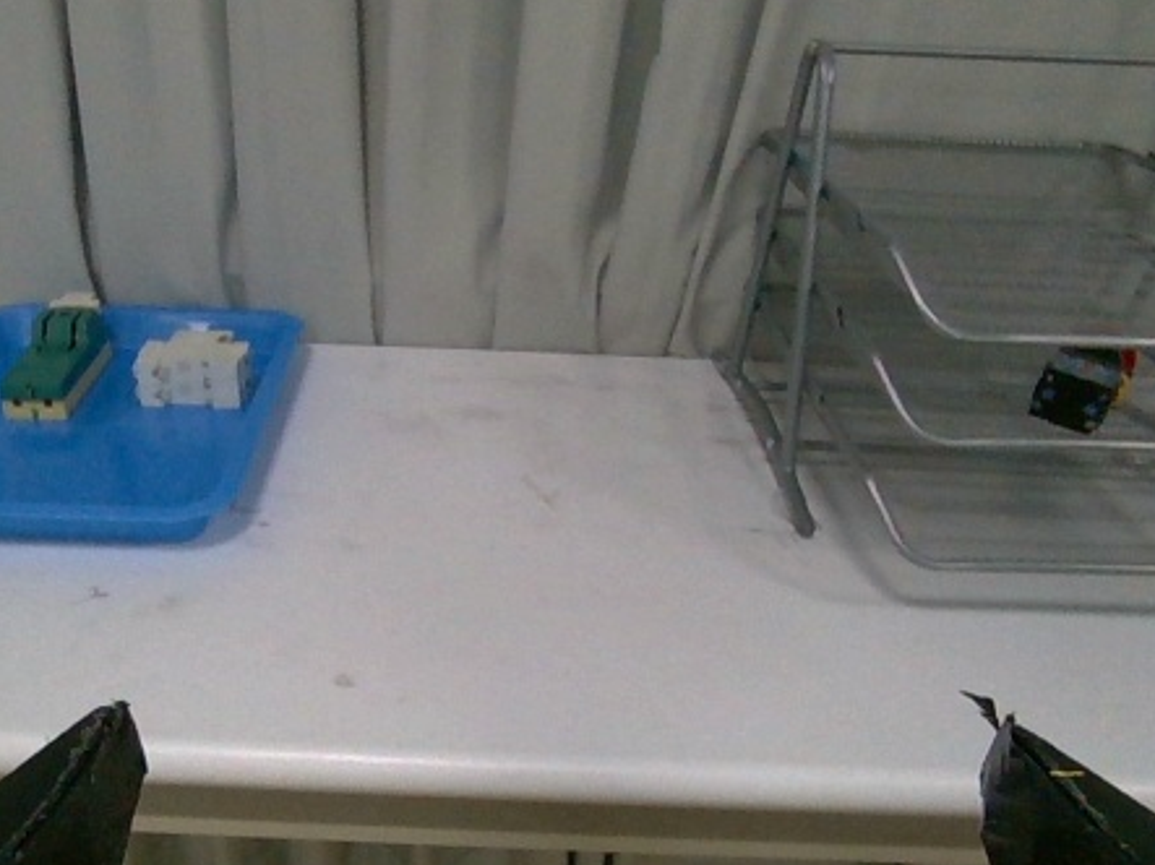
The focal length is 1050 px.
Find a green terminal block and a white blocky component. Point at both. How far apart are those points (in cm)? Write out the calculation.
Green terminal block: pixel (69, 353), depth: about 75.0 cm
White blocky component: pixel (196, 366), depth: about 73.3 cm
Difference in the image plane: about 9.8 cm
Depth difference = 75.0 - 73.3 = 1.7 cm
Distance = sqrt(difference in the image plane^2 + depth difference^2) = sqrt(9.8^2 + 1.7^2) = 9.9 cm
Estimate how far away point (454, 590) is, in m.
0.563
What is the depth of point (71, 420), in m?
0.724
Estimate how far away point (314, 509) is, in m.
0.630
